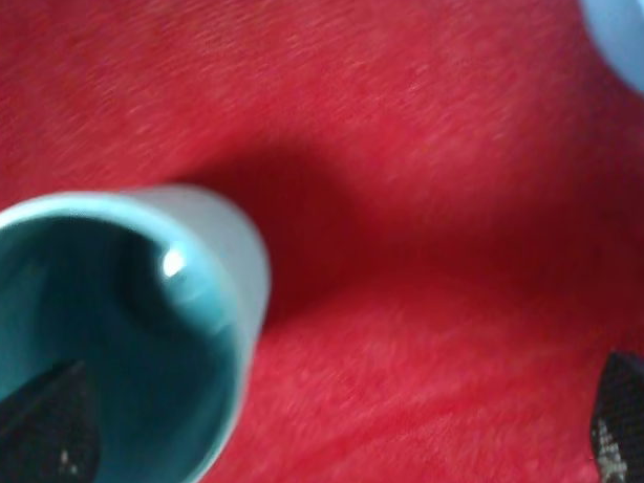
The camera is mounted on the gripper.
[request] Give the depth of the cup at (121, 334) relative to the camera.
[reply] 9.0 inches
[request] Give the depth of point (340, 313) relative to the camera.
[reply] 9.7 inches
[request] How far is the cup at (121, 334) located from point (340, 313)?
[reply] 3.2 inches
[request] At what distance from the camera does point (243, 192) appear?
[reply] 9.4 inches
